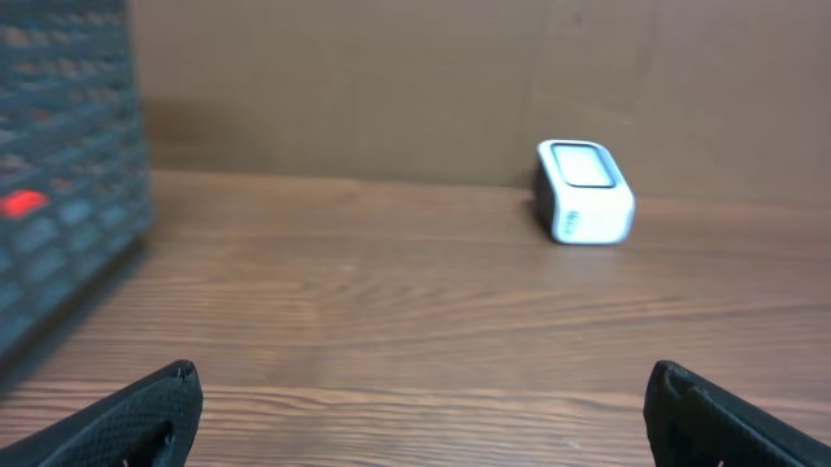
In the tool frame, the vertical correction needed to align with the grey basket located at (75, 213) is 44 mm down.
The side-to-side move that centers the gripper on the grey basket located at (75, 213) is 241 mm to the left.
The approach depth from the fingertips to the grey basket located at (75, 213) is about 201 mm.
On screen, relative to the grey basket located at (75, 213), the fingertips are lower.
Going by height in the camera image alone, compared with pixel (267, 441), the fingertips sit higher.
